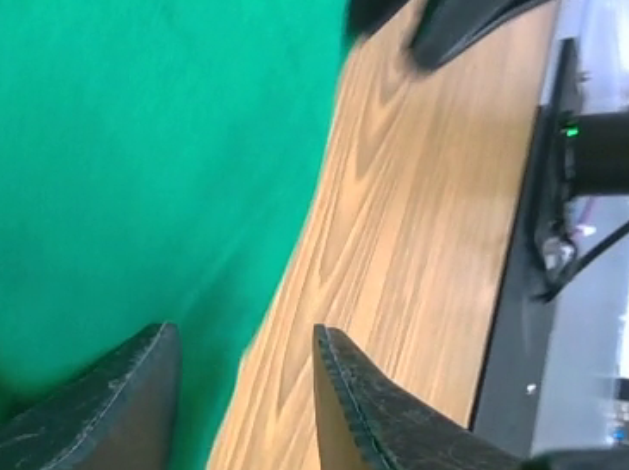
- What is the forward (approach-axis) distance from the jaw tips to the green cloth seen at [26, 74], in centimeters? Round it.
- 2 cm along the approach axis.
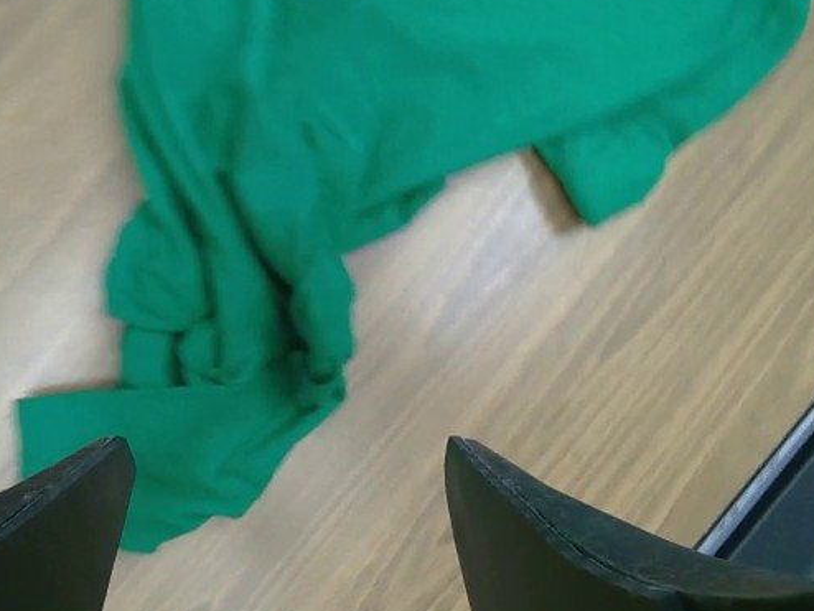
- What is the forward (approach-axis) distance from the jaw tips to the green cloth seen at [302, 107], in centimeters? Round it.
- 15 cm along the approach axis.
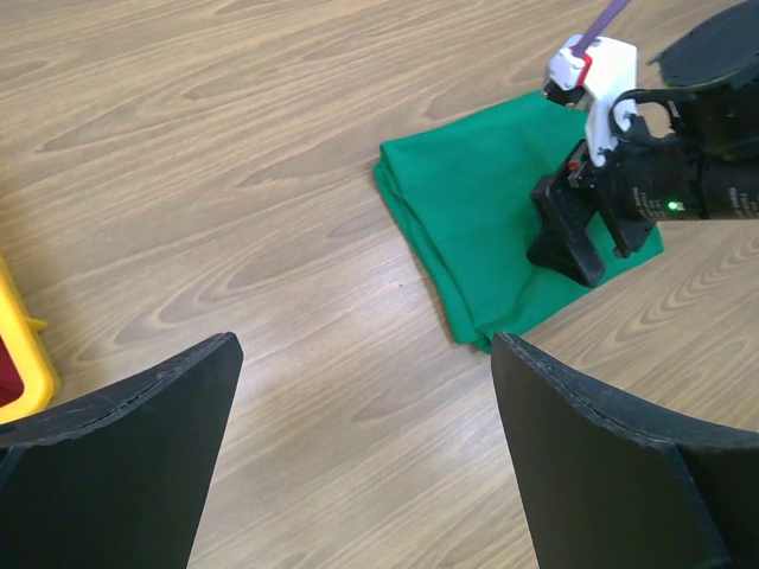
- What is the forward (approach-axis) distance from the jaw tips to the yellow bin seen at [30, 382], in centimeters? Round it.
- 5 cm along the approach axis.
